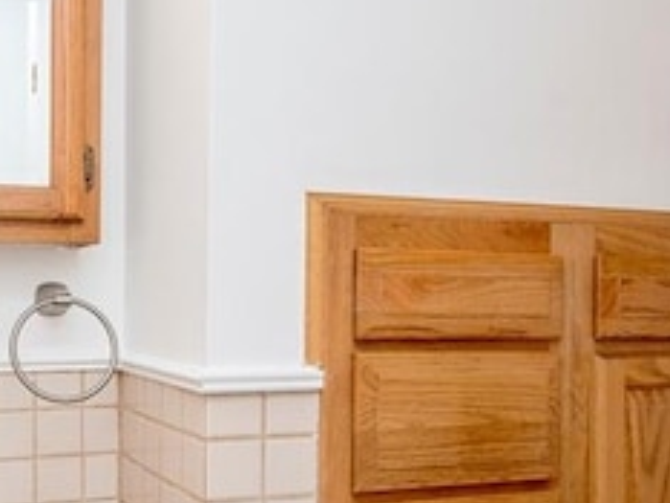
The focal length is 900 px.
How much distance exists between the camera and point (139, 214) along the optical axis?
4.56 ft

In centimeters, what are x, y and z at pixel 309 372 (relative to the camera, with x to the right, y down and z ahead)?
(-4, 16, 117)

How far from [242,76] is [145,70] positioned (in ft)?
0.95

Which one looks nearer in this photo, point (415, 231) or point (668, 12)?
point (415, 231)

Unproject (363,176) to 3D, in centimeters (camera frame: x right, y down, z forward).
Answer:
(3, -10, 124)

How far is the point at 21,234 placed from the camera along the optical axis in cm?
125

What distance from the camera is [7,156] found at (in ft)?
4.20

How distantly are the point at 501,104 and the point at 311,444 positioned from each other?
56cm

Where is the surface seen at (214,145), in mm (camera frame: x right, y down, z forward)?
(-157, -132, 1142)

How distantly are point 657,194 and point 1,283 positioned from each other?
1.02 metres

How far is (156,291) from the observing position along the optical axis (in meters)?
1.30

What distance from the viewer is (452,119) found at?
132cm

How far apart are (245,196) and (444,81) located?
1.13 feet

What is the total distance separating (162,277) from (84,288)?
0.66 feet

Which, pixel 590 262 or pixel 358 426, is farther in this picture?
pixel 590 262

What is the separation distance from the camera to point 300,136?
3.94 feet

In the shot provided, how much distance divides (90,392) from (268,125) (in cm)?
54

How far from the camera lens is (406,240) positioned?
1250 millimetres

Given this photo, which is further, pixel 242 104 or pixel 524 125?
pixel 524 125

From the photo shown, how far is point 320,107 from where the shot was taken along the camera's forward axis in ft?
4.00

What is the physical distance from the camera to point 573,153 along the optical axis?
1.42 m
